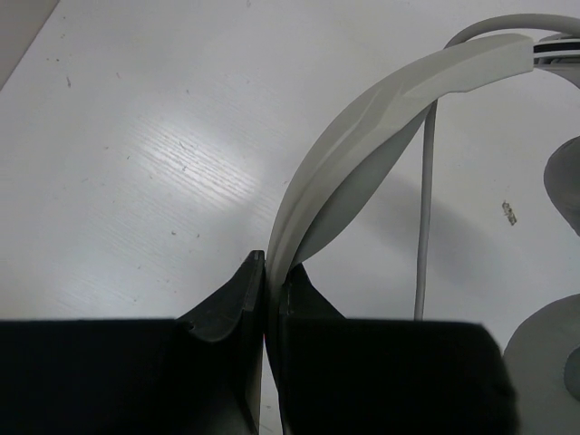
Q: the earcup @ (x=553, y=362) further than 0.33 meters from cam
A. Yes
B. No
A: B. No
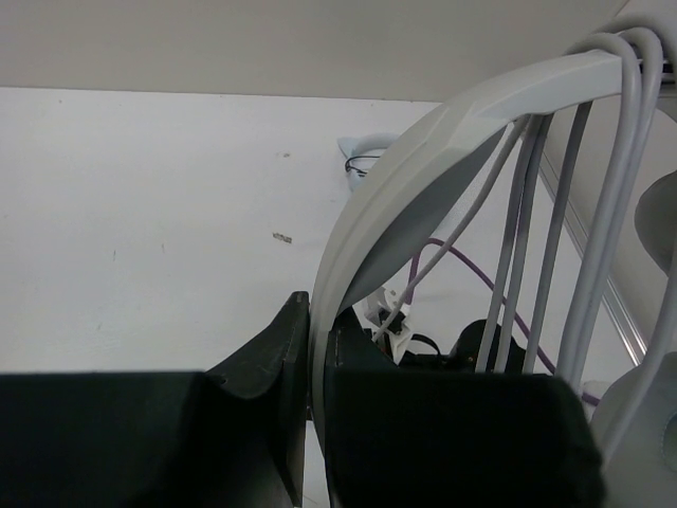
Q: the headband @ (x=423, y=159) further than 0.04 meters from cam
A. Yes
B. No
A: A. Yes
